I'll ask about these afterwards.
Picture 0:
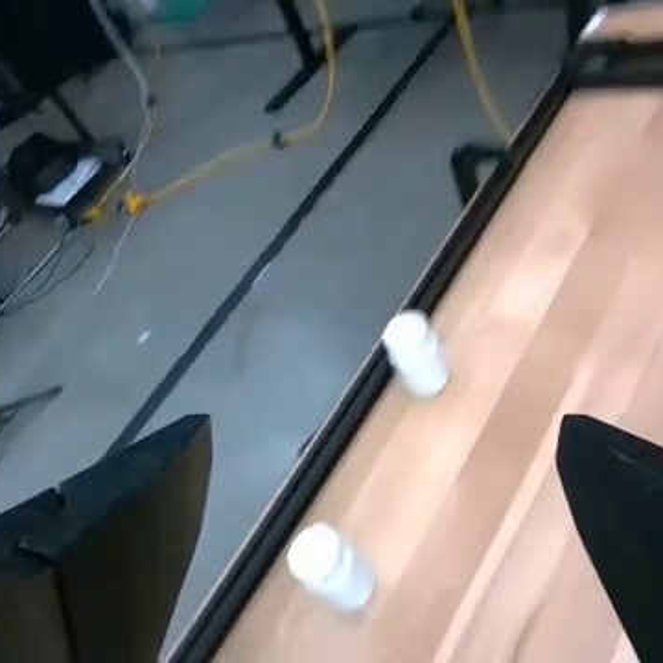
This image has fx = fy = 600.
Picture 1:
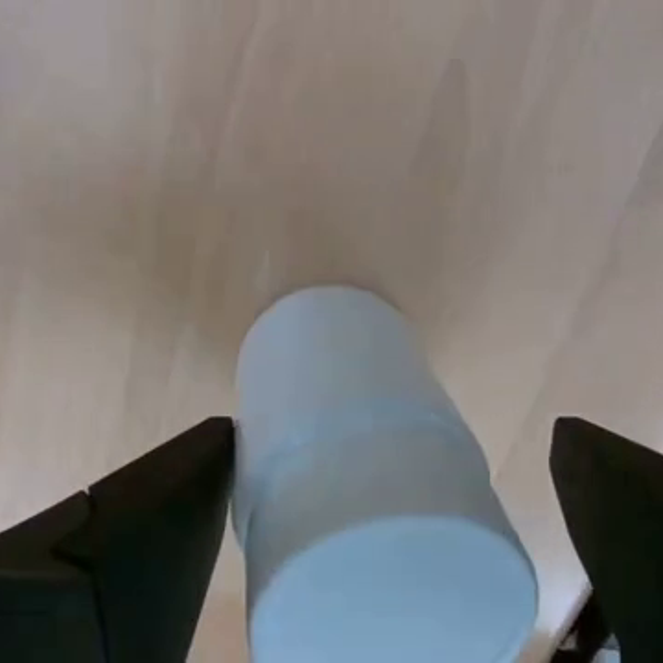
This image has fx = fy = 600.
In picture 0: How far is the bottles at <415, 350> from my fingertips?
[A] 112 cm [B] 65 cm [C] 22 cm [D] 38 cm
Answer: [D] 38 cm
